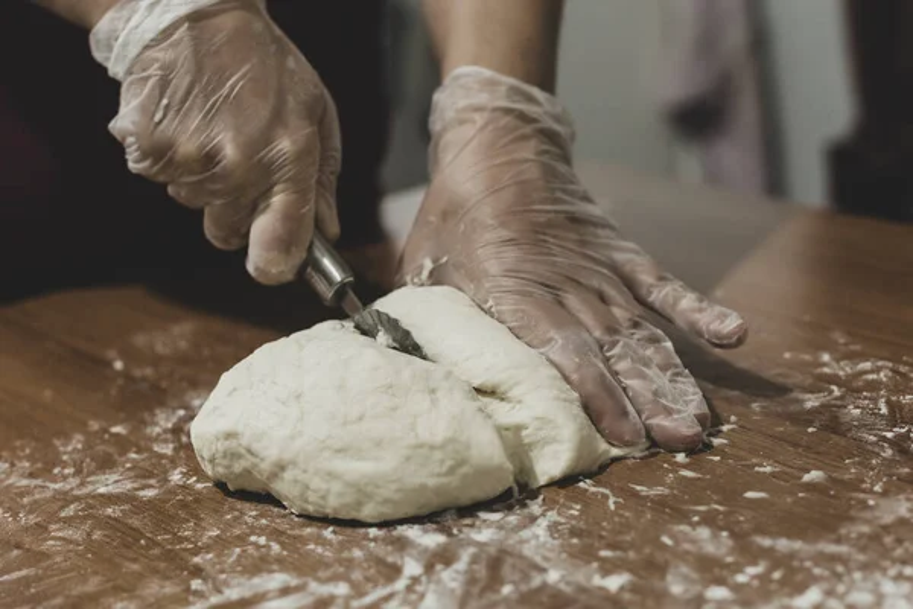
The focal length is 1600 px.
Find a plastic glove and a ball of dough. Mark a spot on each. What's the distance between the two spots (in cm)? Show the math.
Plastic glove: pixel (556, 262), depth ≈ 74.2 cm
Ball of dough: pixel (394, 417), depth ≈ 64.0 cm
Difference in the image plane ≈ 9.6 cm
Depth difference = 74.2 − 64.0 = 10.2 cm
Distance = √(difference in the image plane² + depth difference²) = √(9.6² + 10.2²) = 14.0 cm
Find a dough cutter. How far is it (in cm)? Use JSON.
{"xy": [346, 299], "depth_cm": 72.7}
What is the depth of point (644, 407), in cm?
67.3
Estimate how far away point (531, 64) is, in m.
0.809
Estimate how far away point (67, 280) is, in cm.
94.4
